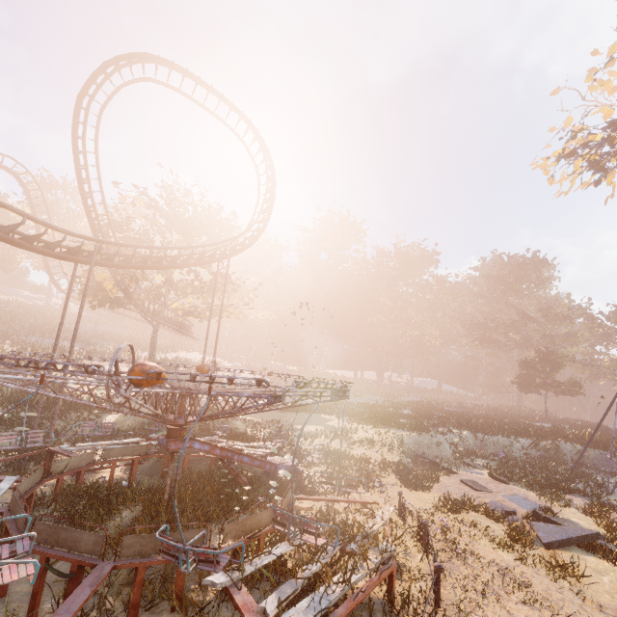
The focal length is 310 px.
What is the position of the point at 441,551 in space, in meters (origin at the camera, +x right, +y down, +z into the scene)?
(3.42, 6.28, 7.95)

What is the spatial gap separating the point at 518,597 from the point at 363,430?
15.4 meters

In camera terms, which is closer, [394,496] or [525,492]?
[394,496]

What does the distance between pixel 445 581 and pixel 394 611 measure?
1733 millimetres

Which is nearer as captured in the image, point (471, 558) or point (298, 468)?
point (471, 558)

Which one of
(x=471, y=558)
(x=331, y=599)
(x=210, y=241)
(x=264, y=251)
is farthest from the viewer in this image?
(x=264, y=251)

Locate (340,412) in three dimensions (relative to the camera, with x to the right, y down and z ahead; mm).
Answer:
(2856, 9165, 27281)

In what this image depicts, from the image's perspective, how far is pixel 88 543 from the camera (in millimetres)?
5480

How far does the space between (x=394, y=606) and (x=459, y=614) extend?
1.18 metres

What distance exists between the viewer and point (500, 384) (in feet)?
202

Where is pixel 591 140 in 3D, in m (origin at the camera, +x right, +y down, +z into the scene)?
(18.46, -10.97, 20.12)

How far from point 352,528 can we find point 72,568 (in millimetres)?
6326

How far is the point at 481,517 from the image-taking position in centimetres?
1045

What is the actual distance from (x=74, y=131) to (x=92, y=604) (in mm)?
24501

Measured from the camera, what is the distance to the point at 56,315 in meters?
51.6

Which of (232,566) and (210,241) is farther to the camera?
(210,241)

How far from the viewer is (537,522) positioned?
1060cm

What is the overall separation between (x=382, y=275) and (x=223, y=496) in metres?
69.8

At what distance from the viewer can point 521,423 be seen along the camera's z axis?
30.8 metres

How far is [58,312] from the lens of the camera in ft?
193

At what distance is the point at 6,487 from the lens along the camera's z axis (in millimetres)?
7730

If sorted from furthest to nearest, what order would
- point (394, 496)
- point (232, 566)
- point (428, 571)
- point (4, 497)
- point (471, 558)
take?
1. point (394, 496)
2. point (4, 497)
3. point (471, 558)
4. point (428, 571)
5. point (232, 566)

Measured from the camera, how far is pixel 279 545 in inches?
239
